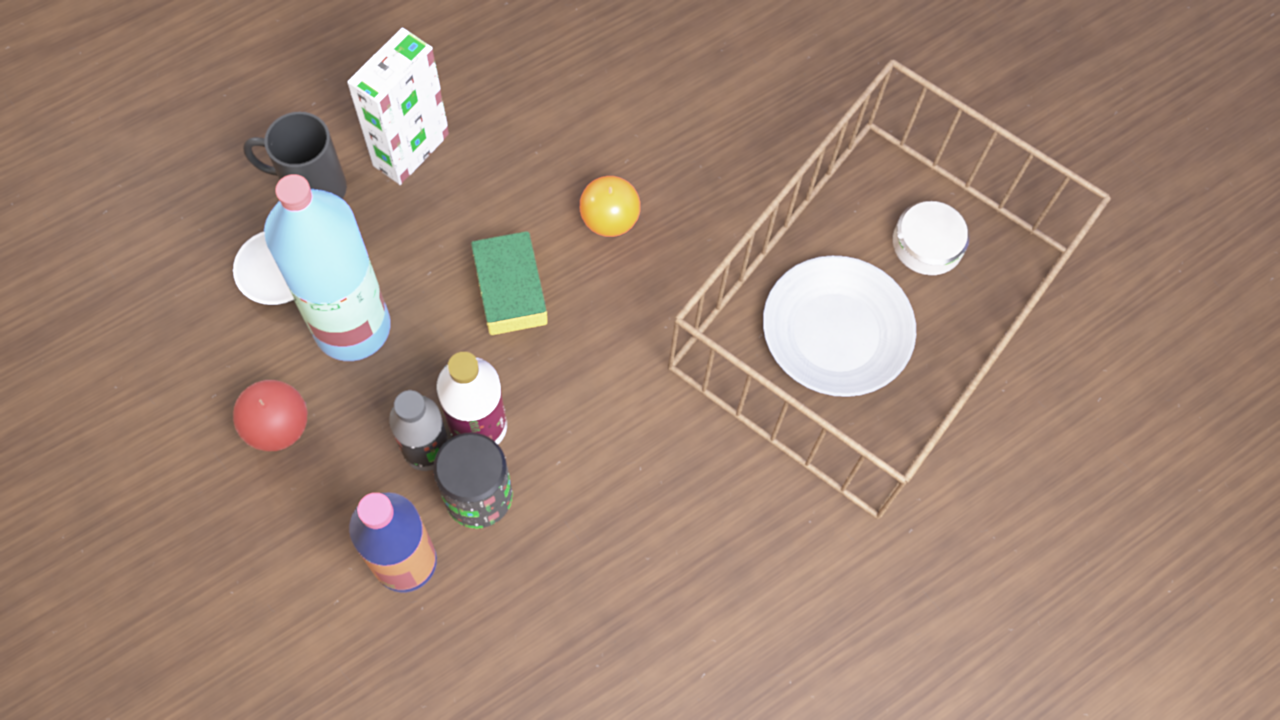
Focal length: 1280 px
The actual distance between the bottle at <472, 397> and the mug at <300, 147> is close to 0.43 m.
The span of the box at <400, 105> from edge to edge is 0.10 m.
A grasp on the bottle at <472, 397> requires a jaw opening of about 0.06 m.
